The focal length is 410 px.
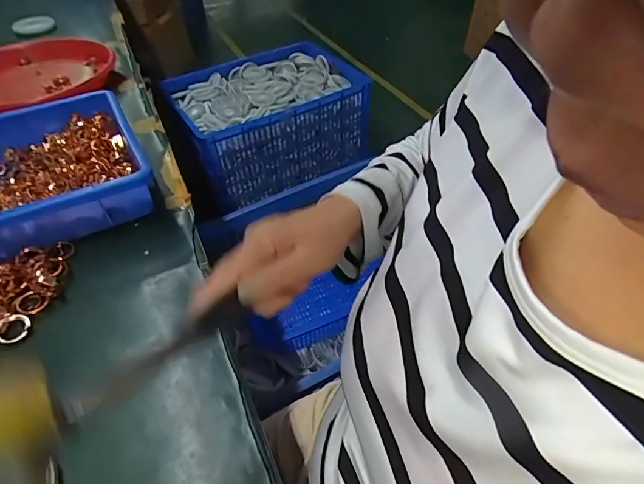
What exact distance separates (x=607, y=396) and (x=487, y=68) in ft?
0.660

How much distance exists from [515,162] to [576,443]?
12.9cm

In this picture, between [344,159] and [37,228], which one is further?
[344,159]

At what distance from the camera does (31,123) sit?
1.757 feet

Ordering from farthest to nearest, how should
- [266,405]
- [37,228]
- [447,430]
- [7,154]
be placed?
[266,405], [7,154], [37,228], [447,430]

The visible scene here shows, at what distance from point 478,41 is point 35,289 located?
244.7cm

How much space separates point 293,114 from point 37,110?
0.933 m

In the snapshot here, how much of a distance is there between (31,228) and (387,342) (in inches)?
14.98

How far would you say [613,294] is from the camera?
153 mm

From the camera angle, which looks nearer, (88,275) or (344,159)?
(88,275)

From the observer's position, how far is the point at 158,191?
1.662 ft

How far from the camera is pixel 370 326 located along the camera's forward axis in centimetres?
26.2

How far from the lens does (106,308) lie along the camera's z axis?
400 mm

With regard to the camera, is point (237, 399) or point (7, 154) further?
point (7, 154)

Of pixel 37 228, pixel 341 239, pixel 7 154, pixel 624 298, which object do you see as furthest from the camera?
pixel 7 154

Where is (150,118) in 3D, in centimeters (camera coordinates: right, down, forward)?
(-26.7, -19.3, 64.1)

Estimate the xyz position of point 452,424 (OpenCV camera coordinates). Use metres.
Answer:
(0.060, 0.084, 0.189)

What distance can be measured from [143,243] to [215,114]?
3.338 feet

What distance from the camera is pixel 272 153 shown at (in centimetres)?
143.9

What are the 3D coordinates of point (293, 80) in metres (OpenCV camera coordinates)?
(-0.114, -0.639, 1.626)

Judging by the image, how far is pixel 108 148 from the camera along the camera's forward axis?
530 millimetres

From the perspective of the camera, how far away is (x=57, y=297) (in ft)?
1.329

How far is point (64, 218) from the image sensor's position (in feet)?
1.393
